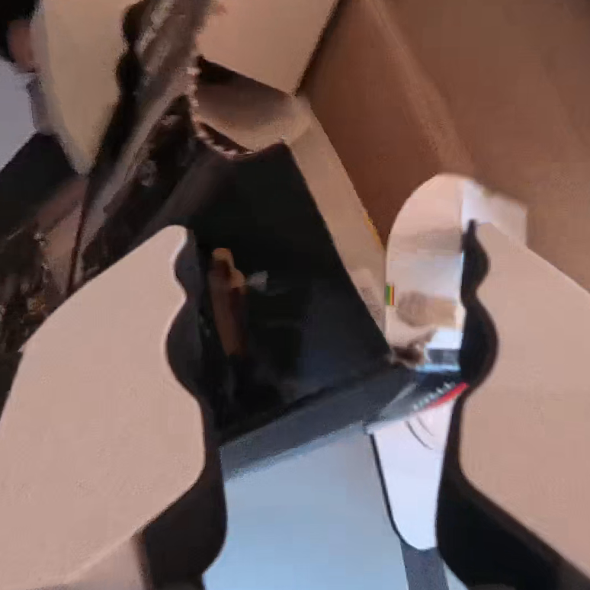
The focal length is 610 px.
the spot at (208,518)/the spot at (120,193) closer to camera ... The spot at (208,518).
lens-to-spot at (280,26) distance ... 19.7 cm.
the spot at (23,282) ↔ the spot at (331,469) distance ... 30.8 cm.
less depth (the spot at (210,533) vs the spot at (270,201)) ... The spot at (210,533).
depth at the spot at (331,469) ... 46.2 cm.
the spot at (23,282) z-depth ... 21.1 cm.
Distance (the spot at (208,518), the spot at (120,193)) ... 11.4 cm.
